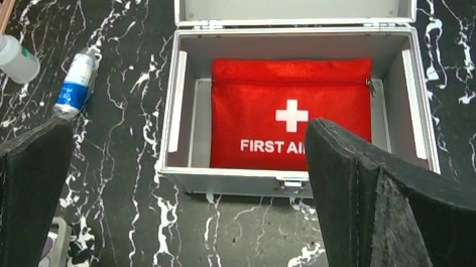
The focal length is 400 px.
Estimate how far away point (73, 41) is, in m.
0.601
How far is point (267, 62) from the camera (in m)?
0.473
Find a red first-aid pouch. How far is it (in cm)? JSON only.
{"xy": [265, 102], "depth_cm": 46.4}
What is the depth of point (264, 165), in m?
0.459
